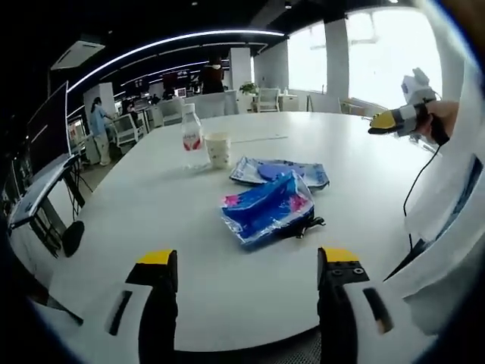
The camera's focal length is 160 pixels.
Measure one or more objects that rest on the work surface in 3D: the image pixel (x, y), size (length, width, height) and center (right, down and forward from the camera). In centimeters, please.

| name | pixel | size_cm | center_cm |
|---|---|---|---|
| blue plastic package | [256, 215] | [13.9, 10.6, 5.8] | [3.9, 3.8, 25.0] |

